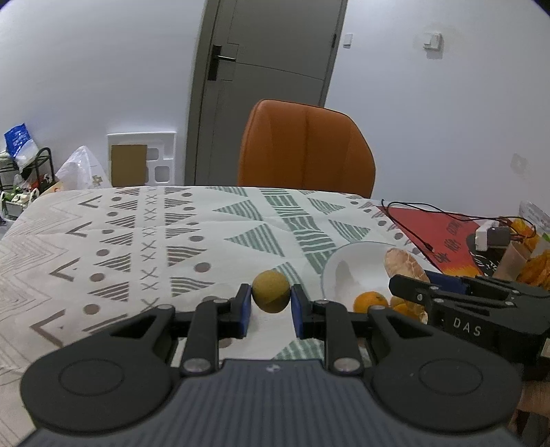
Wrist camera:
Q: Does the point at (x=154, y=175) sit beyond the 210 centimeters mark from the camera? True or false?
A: False.
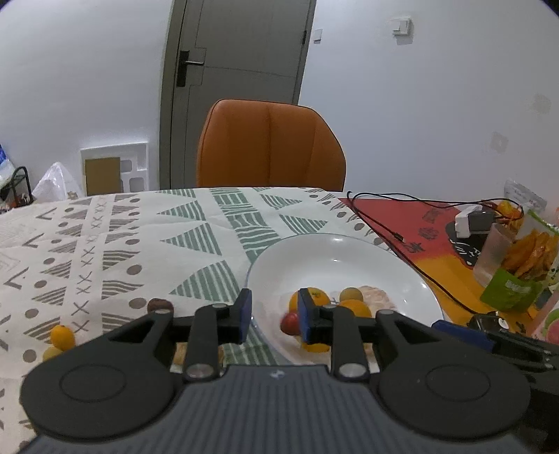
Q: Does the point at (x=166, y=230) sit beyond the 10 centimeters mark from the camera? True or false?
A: True.
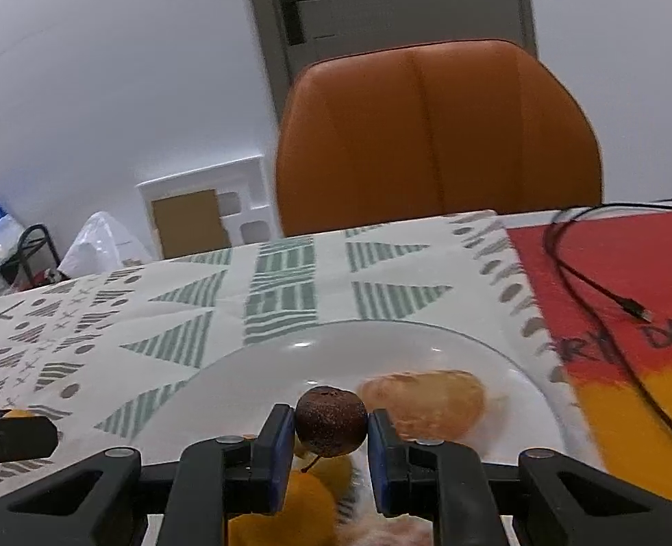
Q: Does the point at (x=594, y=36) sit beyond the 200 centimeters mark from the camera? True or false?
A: False.
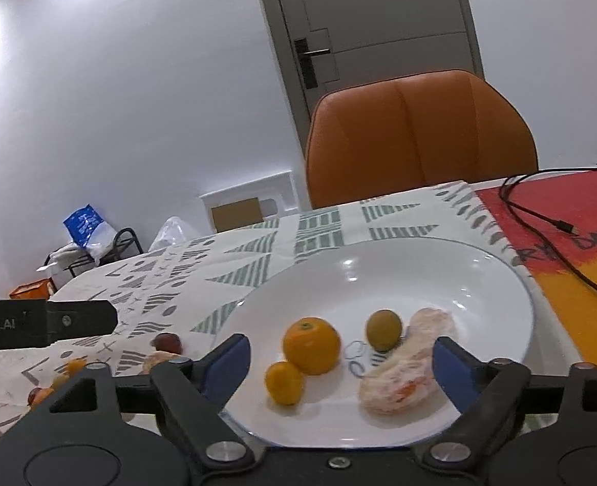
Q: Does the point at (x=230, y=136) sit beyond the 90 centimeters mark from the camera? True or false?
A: True.
